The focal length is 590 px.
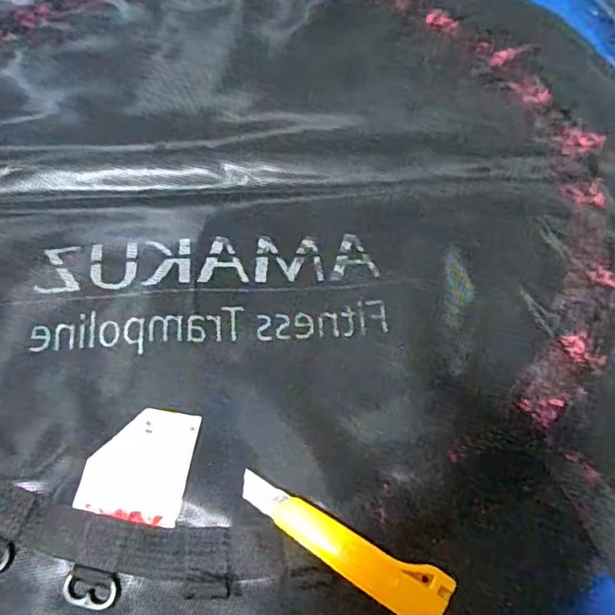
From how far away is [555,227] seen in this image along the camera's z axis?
0.575m

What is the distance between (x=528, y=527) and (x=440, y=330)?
167 mm

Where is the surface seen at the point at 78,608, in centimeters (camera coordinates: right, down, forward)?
(-16.2, 21.3, 39.6)

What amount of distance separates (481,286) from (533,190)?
0.402ft

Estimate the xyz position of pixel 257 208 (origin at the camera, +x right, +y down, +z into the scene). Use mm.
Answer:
(-50, -94, 577)

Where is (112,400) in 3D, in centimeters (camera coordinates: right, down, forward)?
(-16.5, 7.9, 48.1)

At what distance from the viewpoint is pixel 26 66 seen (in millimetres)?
687

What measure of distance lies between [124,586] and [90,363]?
0.602ft

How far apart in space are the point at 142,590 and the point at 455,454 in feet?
0.836

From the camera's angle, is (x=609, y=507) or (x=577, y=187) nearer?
(x=609, y=507)

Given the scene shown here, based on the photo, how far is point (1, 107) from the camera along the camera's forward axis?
2.131 feet

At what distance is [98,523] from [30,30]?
59.8 centimetres

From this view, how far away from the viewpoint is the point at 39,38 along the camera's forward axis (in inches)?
27.60

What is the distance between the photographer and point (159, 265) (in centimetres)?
52.9

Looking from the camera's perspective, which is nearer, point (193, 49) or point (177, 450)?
point (177, 450)

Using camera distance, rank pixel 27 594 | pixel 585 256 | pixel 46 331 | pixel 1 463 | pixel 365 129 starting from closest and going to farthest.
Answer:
pixel 27 594, pixel 1 463, pixel 46 331, pixel 585 256, pixel 365 129

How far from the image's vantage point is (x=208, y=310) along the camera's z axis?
51.3 centimetres

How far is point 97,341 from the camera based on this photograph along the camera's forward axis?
0.497 meters

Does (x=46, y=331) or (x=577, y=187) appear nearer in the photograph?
(x=46, y=331)

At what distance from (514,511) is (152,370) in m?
0.306

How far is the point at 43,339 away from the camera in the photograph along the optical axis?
493mm

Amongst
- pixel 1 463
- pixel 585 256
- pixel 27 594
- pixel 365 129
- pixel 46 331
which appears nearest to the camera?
pixel 27 594

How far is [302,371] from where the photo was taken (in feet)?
1.631
